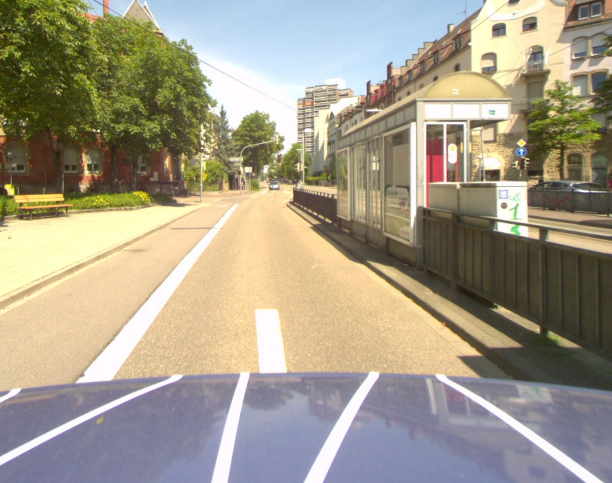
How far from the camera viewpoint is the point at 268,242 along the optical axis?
10106 mm

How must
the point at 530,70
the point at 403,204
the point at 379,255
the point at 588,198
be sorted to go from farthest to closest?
the point at 530,70
the point at 588,198
the point at 379,255
the point at 403,204

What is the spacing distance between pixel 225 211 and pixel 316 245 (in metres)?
11.8

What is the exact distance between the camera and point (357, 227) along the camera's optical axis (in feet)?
30.6

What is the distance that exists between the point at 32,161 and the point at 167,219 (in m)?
22.8

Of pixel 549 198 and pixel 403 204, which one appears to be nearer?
pixel 403 204

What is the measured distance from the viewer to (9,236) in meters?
9.31

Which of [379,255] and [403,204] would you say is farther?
[379,255]

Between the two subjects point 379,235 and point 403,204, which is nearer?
point 403,204

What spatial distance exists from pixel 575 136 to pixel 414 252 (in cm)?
3487

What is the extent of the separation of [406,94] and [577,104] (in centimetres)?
2310

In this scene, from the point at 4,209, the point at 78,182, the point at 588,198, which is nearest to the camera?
the point at 4,209

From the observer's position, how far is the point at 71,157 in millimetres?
31448

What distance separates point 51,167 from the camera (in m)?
30.1

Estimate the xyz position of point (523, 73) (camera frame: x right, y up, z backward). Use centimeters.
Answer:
(2009, 1602, -3775)

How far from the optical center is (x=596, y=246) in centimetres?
1047

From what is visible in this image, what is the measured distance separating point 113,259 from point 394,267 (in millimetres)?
5706

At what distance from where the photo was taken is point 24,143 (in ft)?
91.7

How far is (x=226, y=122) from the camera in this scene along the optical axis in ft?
178

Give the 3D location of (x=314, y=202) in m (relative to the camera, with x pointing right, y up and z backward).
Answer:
(0.24, 1.61, -15.54)

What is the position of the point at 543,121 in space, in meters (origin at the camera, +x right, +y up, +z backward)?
(19.20, 10.11, -33.91)

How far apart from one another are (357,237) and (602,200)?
10679 millimetres

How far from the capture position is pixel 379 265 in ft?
24.1
